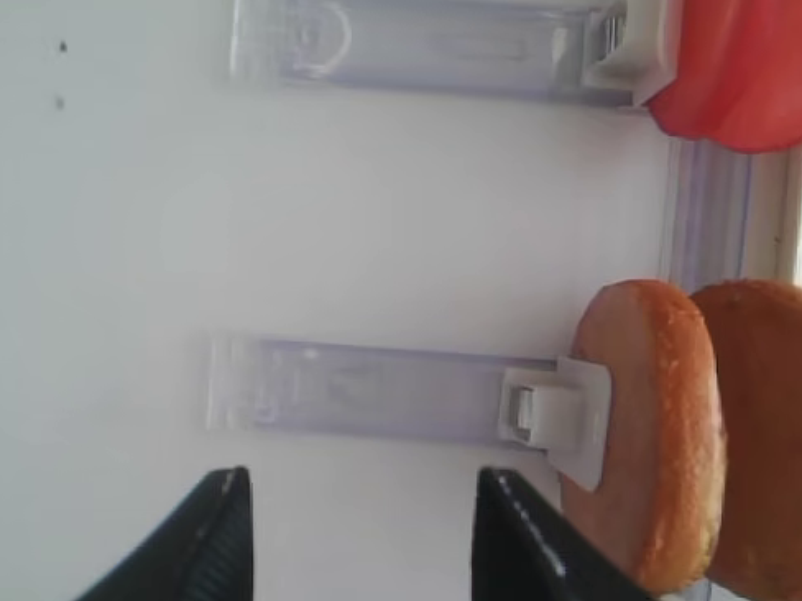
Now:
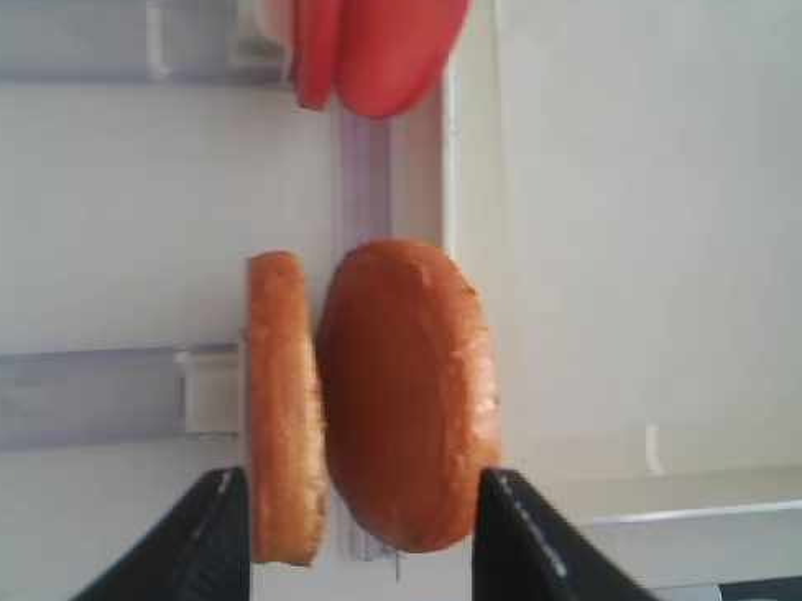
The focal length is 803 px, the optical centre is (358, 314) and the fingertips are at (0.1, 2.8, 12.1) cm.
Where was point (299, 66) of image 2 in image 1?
[674, 94]
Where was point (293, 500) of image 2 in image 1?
[689, 537]
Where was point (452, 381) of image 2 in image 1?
out of view
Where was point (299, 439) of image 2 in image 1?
[707, 478]
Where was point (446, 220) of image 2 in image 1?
[793, 262]
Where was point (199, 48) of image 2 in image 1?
[555, 67]
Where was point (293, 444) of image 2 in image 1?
[700, 482]
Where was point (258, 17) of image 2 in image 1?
[659, 43]
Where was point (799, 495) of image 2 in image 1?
out of view
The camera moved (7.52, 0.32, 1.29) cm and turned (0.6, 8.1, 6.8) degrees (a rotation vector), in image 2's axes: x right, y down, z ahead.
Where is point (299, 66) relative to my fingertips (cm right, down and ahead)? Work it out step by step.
Match in image 1: (674, 94)
Lens distortion: small
Without the rotation = (674, 94) rotated by (-0.6, -8.1, -6.8) degrees = (523, 84)
Disparity in x = 523 − 299 = 224 px
Pixels from centre = 523 − 358 = 165 px
Depth = (focal length × move right − pixels from centre × move ahead) / disparity = (803 × 7.52 − 165 × 1.29) / 224 = (6038.56 − 212.85) / 224 = 5825.71 / 224 = 26.0 cm
Right of the camera = (x − centre x) × depth / focal length = (299 − 358) × 26.0 / 803 = -1.9 cm
Down from the camera = (y − centre y) × depth / focal length = (66 − 314) × 26.0 / 803 = -8.0 cm
From the fingertips = (right, down, depth) − fingertips = (-1.9, -8.0, 26.0) − (0.1, 2.8, 12.1) = (-2.0, -10.8, 13.9) cm
If I closed now, would that point be between the fingertips? no
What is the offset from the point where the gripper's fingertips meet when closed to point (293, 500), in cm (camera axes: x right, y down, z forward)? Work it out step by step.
Match in image 1: (689, 537)
Lens distortion: small
Without the rotation = (689, 537) rotated by (-0.6, -8.1, -6.8) degrees = (587, 503)
Disparity in x = 587 − 293 = 294 px
Pixels from centre = 587 − 358 = 229 px
Depth = (focal length × move right − pixels from centre × move ahead) / disparity = (803 × 7.52 − 229 × 1.29) / 294 = (6038.56 − 295.41) / 294 = 5743.15 / 294 = 19.5 cm
Right of the camera = (x − centre x) × depth / focal length = (293 − 358) × 19.5 / 803 = -1.6 cm
Down from the camera = (y − centre y) × depth / focal length = (500 − 314) × 19.5 / 803 = 4.5 cm
From the fingertips = (right, down, depth) − fingertips = (-1.6, 4.5, 19.5) − (0.1, 2.8, 12.1) = (-1.7, 1.7, 7.4) cm
If I closed now, would that point be between the fingertips? no
